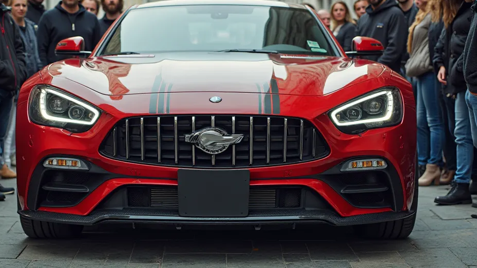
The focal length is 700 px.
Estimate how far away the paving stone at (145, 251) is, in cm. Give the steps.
Edges: (131, 252), (164, 252)
True span ≈ 17.5 cm
Span in the image = 164 - 131 = 33 px
Depth = focal length * true span / span in the image = 700 * 17.5 / 33 = 371.2 cm
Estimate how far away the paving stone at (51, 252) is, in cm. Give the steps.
Edges: (22, 251), (78, 251)
True span ≈ 30.0 cm
Span in the image = 78 - 22 = 56 px
Depth = focal length * true span / span in the image = 700 * 30.0 / 56 = 375.0 cm
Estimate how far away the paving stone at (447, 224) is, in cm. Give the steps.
Edges: (419, 226), (476, 225)
True span ≈ 37.7 cm
Span in the image = sqrt((476 - 419)^2 + (226 - 225)^2) = 57 px
Depth = focal length * true span / span in the image = 700 * 37.7 / 57 = 463.0 cm
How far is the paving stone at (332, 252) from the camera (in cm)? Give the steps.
Edges: (309, 251), (353, 251)
True span ≈ 23.9 cm
Span in the image = 353 - 309 = 44 px
Depth = focal length * true span / span in the image = 700 * 23.9 / 44 = 380.2 cm
